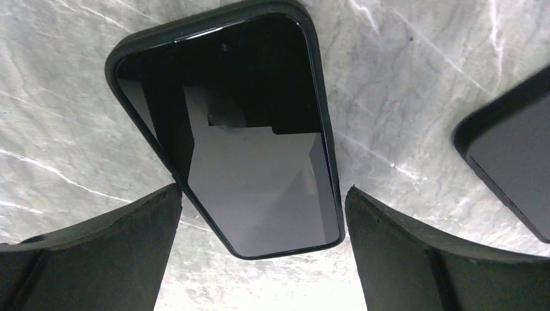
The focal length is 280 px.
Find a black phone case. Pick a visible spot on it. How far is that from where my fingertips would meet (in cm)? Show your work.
Where the fingertips would meet: at (262, 190), depth ≈ 14.9 cm
Black phone case: at (168, 32), depth ≈ 9.3 cm
Ahead = object depth − fingertip depth = 9.3 − 14.9 = -5.6 cm
Right of the fingertips ≈ -2.9 cm
Down from the fingertips ≈ -5.9 cm
Total distance = √(ahead² + right² + down²) = √((-5.6)² + (-2.9)² + (-5.9)²) = 8.6 cm
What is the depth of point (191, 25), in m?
0.09
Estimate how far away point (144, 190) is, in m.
0.15
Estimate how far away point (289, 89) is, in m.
0.11
